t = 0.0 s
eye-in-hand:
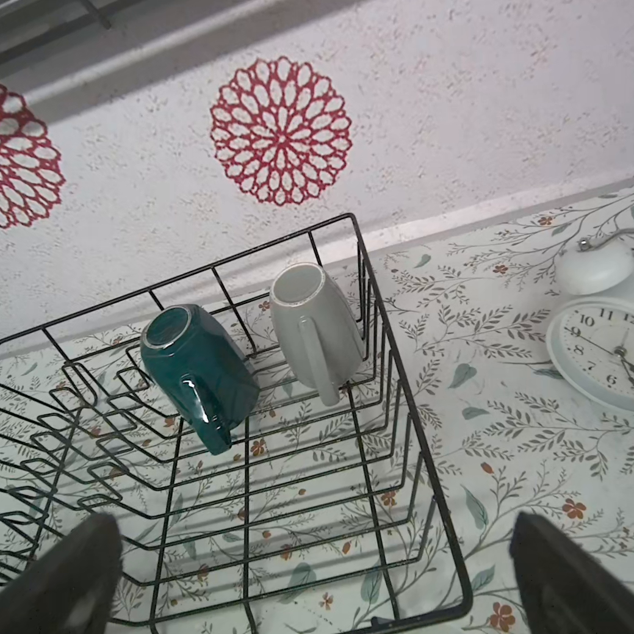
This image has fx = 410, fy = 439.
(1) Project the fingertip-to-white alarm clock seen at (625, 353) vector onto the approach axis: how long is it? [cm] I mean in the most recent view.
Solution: 19.9
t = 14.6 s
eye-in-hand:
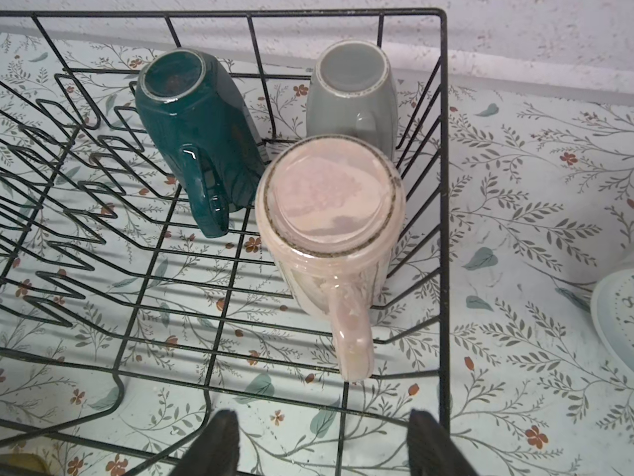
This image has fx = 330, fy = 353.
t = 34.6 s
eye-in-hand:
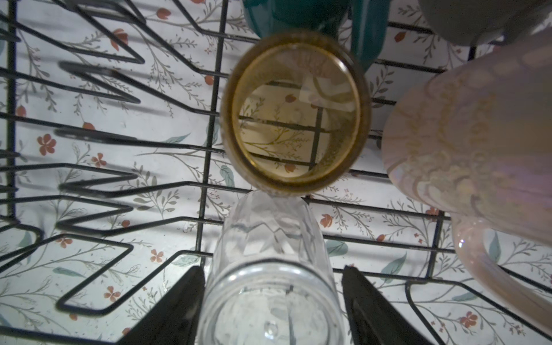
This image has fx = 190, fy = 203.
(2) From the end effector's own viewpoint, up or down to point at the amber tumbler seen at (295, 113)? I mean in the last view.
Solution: up
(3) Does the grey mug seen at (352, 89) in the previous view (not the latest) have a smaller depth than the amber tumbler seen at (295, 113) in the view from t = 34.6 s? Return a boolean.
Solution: false
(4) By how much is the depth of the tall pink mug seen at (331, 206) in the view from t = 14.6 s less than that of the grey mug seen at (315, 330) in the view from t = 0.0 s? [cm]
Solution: 17.9
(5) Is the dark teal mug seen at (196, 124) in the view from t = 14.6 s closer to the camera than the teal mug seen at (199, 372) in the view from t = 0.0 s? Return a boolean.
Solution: true
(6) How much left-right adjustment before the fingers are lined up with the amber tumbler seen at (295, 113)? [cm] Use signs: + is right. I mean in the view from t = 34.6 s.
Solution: 1.8
